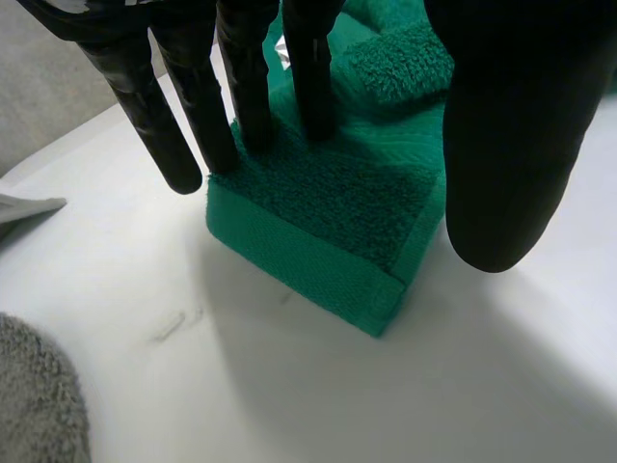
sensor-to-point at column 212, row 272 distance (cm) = 17.4
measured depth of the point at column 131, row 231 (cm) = 23.8
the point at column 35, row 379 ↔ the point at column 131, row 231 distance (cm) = 10.7
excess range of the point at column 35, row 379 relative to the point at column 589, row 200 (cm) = 2.3
